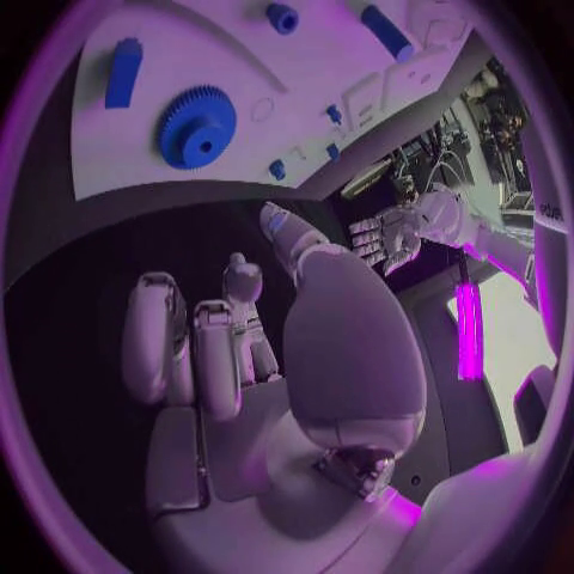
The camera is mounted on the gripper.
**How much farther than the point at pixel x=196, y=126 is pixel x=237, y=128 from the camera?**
About 4.1cm

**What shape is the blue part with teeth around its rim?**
It is round, like a thick disc, with a raised cylindrical hub in the middle.

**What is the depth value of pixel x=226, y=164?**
About 16.1cm

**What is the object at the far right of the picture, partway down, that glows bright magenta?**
It is a glowing, upright strip that looks like a light or a shiny part lit in magenta.

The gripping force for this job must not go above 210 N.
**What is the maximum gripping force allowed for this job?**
The maximum gripping force allowed is 210 N.

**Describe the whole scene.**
A pale robotic hand with jointed fingers fills the foreground, and a second robotic hand is visible to the right. Above them is a light surface holding several blue parts, and purple light tints much of the view. Cables and equipment can be seen in the background at the upper right.

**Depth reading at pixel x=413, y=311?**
About 199.4cm

